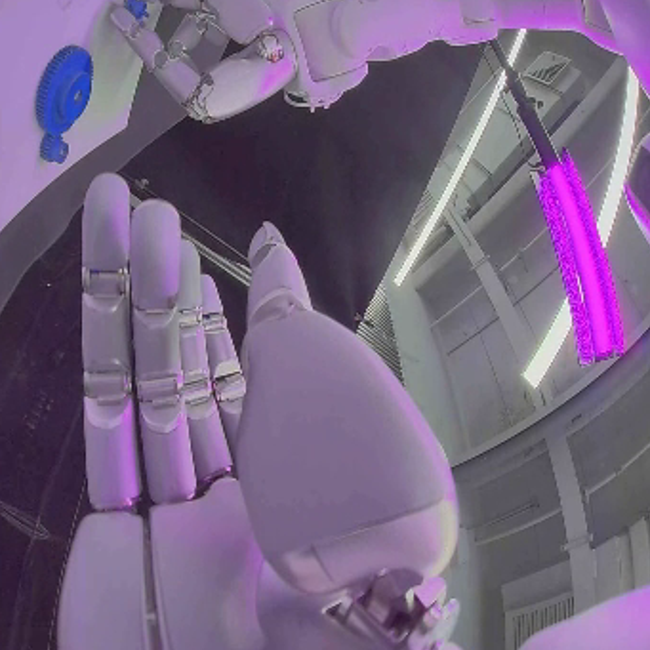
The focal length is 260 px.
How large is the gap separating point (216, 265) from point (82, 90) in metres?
0.72

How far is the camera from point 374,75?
77.3 centimetres

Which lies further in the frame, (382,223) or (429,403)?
(429,403)

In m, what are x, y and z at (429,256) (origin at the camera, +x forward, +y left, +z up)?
(3.321, -1.435, 0.730)

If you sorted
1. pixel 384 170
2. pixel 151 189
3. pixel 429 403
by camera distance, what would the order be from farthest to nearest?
pixel 429 403
pixel 384 170
pixel 151 189

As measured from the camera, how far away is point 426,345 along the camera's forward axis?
8.178ft

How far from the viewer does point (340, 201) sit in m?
0.96

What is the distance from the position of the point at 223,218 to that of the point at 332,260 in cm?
46.1

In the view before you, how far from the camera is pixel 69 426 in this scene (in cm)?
40.7

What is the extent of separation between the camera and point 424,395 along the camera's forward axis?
6.410 ft

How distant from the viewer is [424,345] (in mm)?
2453

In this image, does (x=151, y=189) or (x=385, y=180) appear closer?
(x=151, y=189)

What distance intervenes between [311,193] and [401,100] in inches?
18.34

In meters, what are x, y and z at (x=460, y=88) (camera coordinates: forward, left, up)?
(0.864, -0.620, 0.801)

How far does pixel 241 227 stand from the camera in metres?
0.90

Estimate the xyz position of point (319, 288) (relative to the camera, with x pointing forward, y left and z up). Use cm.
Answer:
(110.7, 2.4, 12.5)

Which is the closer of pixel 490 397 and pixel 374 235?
pixel 374 235

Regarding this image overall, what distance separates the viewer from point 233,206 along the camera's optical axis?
33.69 inches

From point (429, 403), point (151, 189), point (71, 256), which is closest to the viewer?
point (71, 256)

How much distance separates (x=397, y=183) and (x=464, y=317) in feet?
7.49

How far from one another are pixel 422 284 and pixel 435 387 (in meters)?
1.41

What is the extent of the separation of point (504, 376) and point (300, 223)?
89.18 inches

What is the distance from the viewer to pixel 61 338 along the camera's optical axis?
434 millimetres
